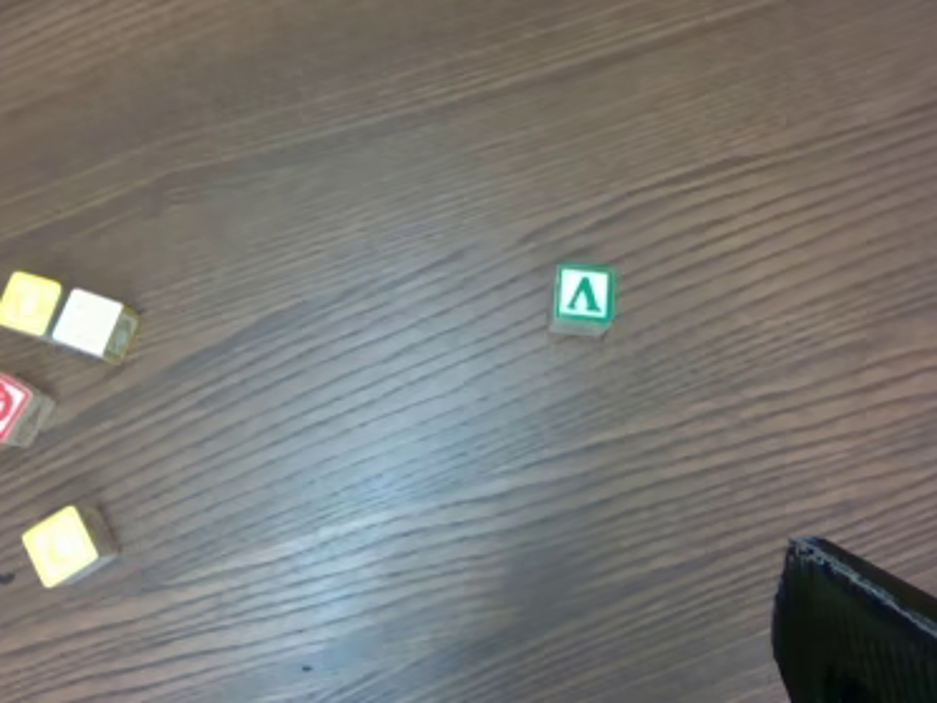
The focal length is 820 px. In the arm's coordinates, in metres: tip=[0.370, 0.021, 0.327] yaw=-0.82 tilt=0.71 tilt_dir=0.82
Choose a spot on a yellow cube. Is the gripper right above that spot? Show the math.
Yellow cube: at (71, 537)
Spot straight below the gripper: (415, 529)
Offset right in the image ≈ -0.168 m
Offset up in the image ≈ -0.006 m
Image right, in the arm's axes = (cos(yaw), sin(yaw)) = (cos(-0.82), sin(-0.82)) = (0.682, -0.731)
Image up, in the arm's axes = (-sin(yaw), cos(yaw)) = (0.731, 0.682)
Move = offset right * image right + offset up * image up = -0.168 * (0.682, -0.731) + (-0.006) * (0.731, 0.682) = (-0.119, 0.119) m
Goal = tip + move = (0.370, 0.021) + (-0.119, 0.119) = (0.251, 0.140) m
Distance to move = sqrt((-0.119)^2 + 0.119^2) = 0.168 m
Lined up (within 0.02 m)? 0.168 >= 0.02, so no
